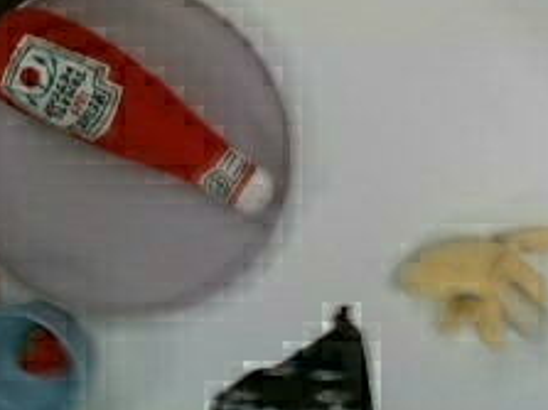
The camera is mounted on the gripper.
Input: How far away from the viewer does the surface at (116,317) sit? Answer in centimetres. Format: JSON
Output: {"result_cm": 57.4}
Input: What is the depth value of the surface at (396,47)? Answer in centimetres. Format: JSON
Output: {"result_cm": 57.3}
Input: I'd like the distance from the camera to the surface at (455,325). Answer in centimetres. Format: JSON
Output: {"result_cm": 56.3}
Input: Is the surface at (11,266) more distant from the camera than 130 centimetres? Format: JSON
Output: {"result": false}
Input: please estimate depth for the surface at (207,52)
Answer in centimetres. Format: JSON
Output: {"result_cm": 58.3}
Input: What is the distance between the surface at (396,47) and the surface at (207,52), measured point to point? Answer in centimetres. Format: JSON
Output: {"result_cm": 14.4}
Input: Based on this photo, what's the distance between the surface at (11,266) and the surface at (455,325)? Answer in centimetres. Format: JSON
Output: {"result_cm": 33.6}
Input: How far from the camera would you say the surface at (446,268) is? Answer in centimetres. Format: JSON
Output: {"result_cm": 56.2}
